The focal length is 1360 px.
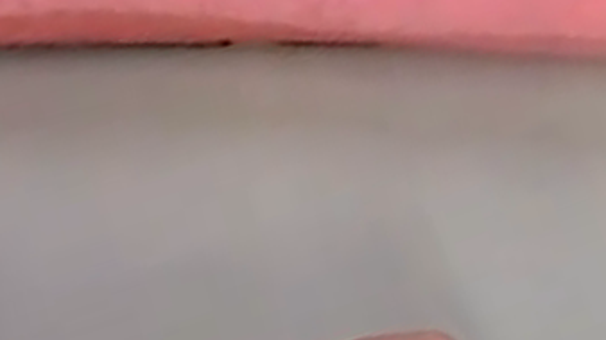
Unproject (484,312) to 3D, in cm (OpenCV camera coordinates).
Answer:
(3.9, 3.1, 29.1)

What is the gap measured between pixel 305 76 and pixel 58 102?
2.12 inches

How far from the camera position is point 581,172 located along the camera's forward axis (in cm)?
29.5

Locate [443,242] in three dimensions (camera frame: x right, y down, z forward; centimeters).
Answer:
(3.0, 1.6, 29.5)

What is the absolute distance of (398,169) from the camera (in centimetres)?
29.8

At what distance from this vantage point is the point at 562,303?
0.289 metres

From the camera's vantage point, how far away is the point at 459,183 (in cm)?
29.7

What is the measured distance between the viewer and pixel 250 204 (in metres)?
0.298

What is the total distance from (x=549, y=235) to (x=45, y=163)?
4.31 inches

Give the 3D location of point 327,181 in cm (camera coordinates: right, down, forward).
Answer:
(0.5, 0.3, 29.8)

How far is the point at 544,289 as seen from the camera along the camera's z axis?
0.291 metres

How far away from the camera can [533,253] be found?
0.960 ft

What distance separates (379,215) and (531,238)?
0.110ft

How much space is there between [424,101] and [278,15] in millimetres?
43

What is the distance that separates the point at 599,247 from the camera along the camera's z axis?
0.292 metres

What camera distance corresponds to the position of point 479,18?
272 mm

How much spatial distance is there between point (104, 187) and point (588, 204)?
10.5 cm
